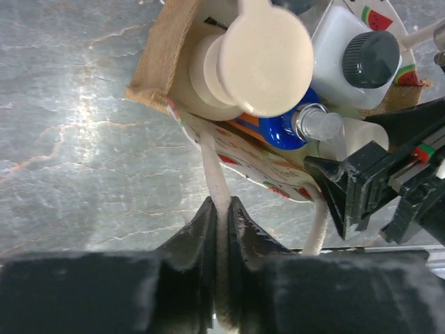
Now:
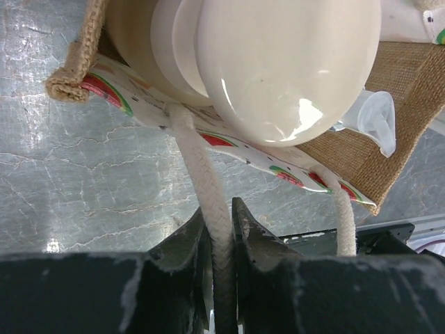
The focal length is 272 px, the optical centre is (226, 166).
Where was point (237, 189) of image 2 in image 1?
[247, 202]
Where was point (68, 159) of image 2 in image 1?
[115, 169]
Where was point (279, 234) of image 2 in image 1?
[287, 247]
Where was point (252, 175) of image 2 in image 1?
[260, 191]
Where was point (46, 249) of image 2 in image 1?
[92, 239]
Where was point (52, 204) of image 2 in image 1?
[100, 203]
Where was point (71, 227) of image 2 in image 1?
[112, 223]
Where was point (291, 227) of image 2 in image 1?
[298, 241]
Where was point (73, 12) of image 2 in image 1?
[127, 66]
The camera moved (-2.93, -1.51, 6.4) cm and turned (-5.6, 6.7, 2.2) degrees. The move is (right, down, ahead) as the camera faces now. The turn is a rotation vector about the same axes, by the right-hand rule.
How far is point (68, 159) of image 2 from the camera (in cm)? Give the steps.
Same point in image 1: (115, 169)
Lens distortion: small
Corrected for the turn = (115, 169) rotated by (5.6, -6.7, -2.2) degrees = (75, 147)
Disparity in y = 147 - 159 = -12 px
Pixels from centre = 147 - 166 = -19 px
Depth = (focal length * move down - pixels from centre * move ahead) / disparity = (272 * (-1.51) - (-19) * 6.4) / (-12) = (-410.72 - (-121.6)) / (-12) = -289.12 / (-12) = 24.1 cm
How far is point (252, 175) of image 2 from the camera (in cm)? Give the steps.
Same point in image 1: (260, 191)
Lens distortion: small
Corrected for the turn = (260, 191) rotated by (5.6, -6.7, -2.2) degrees = (228, 164)
Disparity in x = 228 - 252 = -24 px
Pixels from centre = 228 - 226 = 2 px
Depth = (focal length * move right - pixels from centre * move ahead) / disparity = (272 * (-2.93) - 2 * 6.4) / (-24) = (-796.96 - 12.8) / (-24) = -809.76 / (-24) = 33.7 cm
